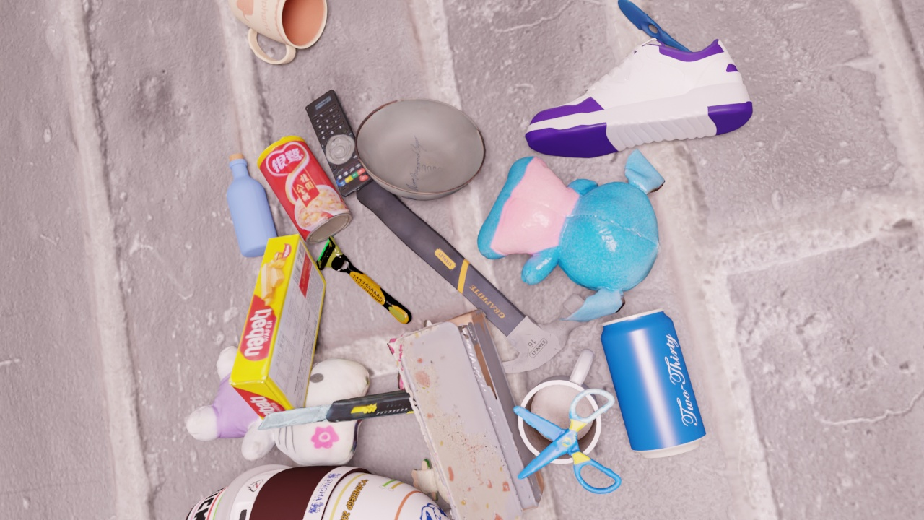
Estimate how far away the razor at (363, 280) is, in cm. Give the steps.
Edges: (324, 245), (407, 324)
Physical size across the line of sight ≈ 14.0 cm
Size in the image = √((407 - 324)² + (324 - 245)²) = 115 px
Focal length ≈ 660 px
Distance = focal length × physical size / size in the image = 660 × 14.0 / 115 = 80.3 cm
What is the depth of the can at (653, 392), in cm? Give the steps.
Edges: (632, 315), (672, 454)
Physical size across the line of sight ≈ 15.6 cm
Size in the image = √((672 - 632)² + (454 - 315)²) = 145 px
Distance = focal length × physical size / size in the image = 660 × 15.6 / 145 = 71.0 cm
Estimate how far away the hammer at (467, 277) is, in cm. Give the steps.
Edges: (355, 193), (565, 344)
Physical size across the line of sight ≈ 30.7 cm
Size in the image = √((565 - 355)² + (344 - 193)²) = 259 px
Distance = focal length × physical size / size in the image = 660 × 30.7 / 259 = 78.2 cm
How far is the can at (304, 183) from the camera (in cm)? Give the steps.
Edges: (274, 142), (333, 235)
Physical size across the line of sight ≈ 13.6 cm
Size in the image = √((333 - 274)² + (235 - 142)²) = 110 px
Distance = focal length × physical size / size in the image = 660 × 13.6 / 110 = 81.6 cm
